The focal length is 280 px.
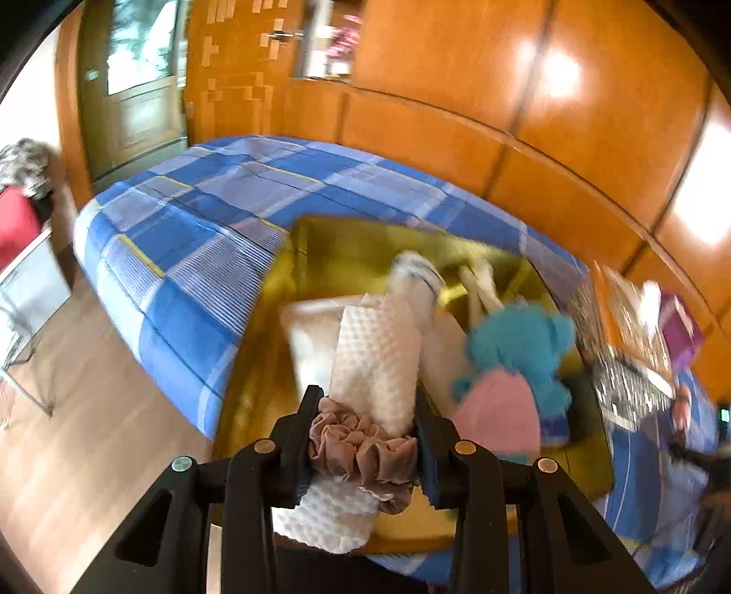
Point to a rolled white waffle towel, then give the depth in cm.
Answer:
[372, 366], 11.0 cm

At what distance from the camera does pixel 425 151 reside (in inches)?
21.03

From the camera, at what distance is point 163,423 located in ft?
1.945

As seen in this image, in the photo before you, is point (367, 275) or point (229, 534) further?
point (367, 275)

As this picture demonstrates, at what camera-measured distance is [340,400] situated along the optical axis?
105mm

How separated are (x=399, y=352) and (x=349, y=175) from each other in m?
0.460

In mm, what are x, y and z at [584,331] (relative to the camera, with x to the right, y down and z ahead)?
(230, 13, 227)

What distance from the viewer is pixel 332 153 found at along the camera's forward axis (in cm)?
55.6

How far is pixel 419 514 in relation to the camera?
15.5cm

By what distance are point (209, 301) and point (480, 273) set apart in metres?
0.283

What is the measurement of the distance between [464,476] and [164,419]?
2.705 feet

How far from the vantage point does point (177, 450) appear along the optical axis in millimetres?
561

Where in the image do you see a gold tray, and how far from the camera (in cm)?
(347, 247), 29.8 cm

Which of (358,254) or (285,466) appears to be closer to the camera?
(285,466)

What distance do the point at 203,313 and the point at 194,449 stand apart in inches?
22.54

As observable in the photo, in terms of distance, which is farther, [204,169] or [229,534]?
[204,169]

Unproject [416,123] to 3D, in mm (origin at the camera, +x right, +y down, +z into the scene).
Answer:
(116, -429, 499)

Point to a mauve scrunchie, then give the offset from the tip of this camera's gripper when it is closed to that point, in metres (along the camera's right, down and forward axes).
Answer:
(361,450), offset (-0.001, 0.008, -0.047)

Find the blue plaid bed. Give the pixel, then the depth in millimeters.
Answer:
[192, 229], 307 millimeters

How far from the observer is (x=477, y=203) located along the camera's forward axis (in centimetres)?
49.7

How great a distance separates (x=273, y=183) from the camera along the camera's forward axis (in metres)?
0.418

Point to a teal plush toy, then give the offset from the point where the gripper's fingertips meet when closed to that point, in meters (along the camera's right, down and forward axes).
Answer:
(520, 347), offset (0.106, -0.016, 0.037)
